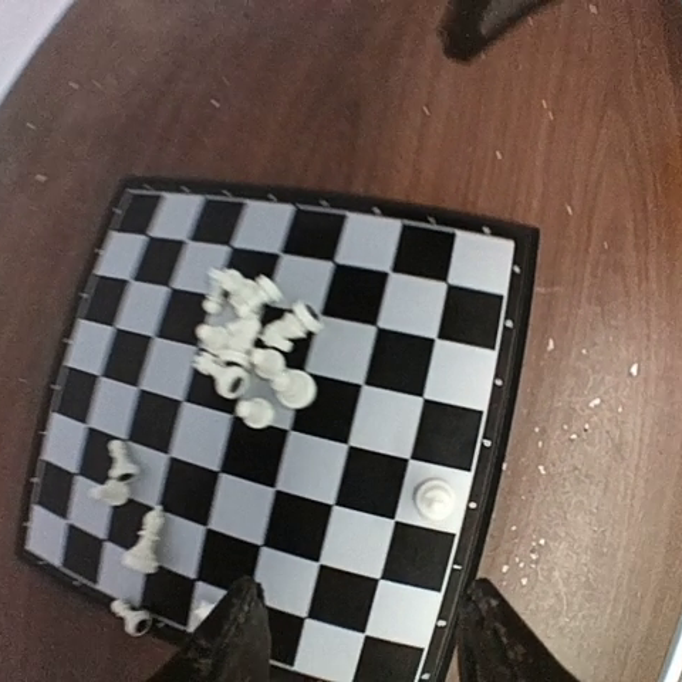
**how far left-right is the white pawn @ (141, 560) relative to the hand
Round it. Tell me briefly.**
12 centimeters left, more or less.

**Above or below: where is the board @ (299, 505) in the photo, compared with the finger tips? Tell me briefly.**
The board @ (299, 505) appears above the finger tips in the photo.

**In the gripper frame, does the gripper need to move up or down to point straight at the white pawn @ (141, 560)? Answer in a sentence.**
To aim directly at the white pawn @ (141, 560), the end effector must shift, in its own frame, down.

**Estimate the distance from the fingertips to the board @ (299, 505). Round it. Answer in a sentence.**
The fingertips are 15 centimeters from the board @ (299, 505).

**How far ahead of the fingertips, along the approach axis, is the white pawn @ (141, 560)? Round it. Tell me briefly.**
About 9 centimeters, forward only.

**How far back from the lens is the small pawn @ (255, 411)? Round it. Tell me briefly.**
Roughly 25 centimeters.

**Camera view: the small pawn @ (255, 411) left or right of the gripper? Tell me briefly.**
Left for the small pawn @ (255, 411).

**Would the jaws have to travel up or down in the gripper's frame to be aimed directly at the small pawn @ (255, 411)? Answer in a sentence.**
For pointing at the small pawn @ (255, 411), the required vertical shift in the gripper frame is down.

